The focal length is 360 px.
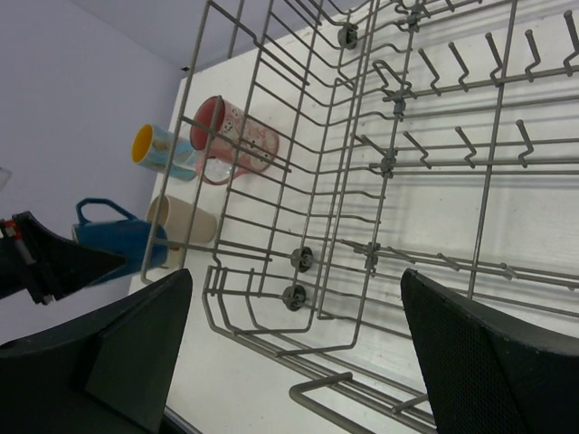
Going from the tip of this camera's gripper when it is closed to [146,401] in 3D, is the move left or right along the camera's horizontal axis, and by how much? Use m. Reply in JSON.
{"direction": "left", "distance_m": 0.041}

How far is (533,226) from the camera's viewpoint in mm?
332

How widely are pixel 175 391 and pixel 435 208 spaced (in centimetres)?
53.8

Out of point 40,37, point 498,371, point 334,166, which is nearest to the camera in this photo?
point 498,371

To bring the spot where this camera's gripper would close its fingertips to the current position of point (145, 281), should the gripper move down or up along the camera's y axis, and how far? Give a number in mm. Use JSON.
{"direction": "down", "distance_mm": 35}

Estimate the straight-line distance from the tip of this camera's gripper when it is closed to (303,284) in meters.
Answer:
0.324

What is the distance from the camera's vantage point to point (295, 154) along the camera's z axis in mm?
568

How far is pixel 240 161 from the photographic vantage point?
56.5cm

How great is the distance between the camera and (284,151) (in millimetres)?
587

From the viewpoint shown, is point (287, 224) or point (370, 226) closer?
point (370, 226)

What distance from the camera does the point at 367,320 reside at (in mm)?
418

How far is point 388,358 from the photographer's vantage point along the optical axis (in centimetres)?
39.2

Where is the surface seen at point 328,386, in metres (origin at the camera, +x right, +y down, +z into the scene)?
(0.023, 0.118, 0.255)

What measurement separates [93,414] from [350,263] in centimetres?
39.0

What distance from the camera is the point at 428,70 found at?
0.446 metres

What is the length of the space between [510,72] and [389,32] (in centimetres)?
18.6

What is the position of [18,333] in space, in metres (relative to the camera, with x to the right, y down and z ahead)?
(-0.569, 0.227, 0.718)

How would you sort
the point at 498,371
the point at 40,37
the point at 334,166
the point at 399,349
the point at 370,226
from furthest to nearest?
the point at 40,37
the point at 334,166
the point at 370,226
the point at 399,349
the point at 498,371

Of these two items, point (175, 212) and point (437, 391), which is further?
point (175, 212)

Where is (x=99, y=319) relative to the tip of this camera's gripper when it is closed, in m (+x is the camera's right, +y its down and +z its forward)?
(-0.048, 0.006, -0.062)

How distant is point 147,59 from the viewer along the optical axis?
86.0cm

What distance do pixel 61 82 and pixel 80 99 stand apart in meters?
0.044

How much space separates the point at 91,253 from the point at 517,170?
479 mm

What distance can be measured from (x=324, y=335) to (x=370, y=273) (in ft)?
0.377

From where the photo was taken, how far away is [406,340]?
38.4cm

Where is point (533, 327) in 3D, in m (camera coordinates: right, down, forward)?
(0.059, 0.026, 0.088)

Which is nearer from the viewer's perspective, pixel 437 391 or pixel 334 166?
pixel 437 391
